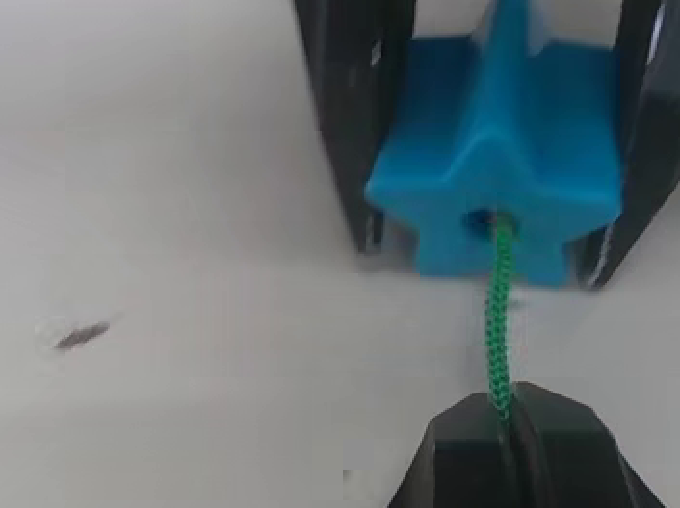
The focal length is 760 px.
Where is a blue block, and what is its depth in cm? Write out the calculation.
Position in the image: (505, 110)
Opposite edges: (396, 121), (614, 140)
Apparent span = √((614 − 396)² + (140 − 121)²) = 219 px
True span ≈ 2.8 cm
Depth = focal length × true span ÷ apparent span = 760 × 2.8 ÷ 219 = 9.7 cm
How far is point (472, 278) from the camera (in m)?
0.11
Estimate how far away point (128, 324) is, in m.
0.11
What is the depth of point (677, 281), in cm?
11.2
